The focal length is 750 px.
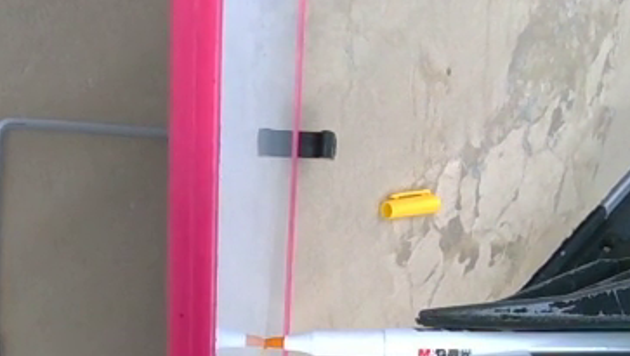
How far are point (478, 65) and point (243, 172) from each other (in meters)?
0.389

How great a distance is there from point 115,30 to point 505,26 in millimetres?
278

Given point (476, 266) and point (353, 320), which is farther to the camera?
point (476, 266)

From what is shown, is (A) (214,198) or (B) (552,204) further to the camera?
(B) (552,204)

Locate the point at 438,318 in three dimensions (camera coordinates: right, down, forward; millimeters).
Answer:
(36, 42, 221)

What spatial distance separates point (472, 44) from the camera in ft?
1.597

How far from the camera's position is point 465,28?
479mm

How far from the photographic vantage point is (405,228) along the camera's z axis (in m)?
0.467

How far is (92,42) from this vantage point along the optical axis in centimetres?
31.5

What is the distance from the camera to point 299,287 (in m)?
0.414

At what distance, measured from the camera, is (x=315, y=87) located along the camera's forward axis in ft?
1.329

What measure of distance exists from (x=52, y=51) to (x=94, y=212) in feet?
0.230

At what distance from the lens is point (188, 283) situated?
0.319ft

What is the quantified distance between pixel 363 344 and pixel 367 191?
0.755 ft

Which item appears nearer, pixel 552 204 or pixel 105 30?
pixel 105 30

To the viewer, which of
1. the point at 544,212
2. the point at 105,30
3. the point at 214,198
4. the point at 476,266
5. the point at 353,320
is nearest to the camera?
the point at 214,198

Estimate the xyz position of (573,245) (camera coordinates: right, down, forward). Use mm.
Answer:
(199, 54, 598)

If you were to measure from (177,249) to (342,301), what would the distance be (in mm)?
349

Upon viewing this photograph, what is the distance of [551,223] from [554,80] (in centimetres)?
10.5

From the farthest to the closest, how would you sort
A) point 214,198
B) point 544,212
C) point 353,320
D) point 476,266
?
point 544,212 → point 476,266 → point 353,320 → point 214,198

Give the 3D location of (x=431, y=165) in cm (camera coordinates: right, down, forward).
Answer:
(7.1, -0.6, 47.6)

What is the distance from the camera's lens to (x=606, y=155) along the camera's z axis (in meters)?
0.617

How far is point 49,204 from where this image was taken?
30.9cm
